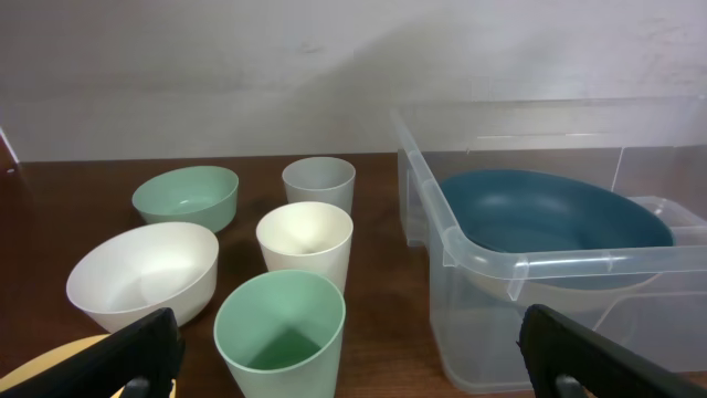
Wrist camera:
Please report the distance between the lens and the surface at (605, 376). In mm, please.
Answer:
66
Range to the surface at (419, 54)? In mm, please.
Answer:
547
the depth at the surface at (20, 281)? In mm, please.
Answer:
366
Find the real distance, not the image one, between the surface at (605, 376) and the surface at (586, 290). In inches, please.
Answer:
5.7
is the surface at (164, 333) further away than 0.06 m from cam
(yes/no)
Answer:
yes
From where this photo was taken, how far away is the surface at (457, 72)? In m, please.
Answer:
0.562
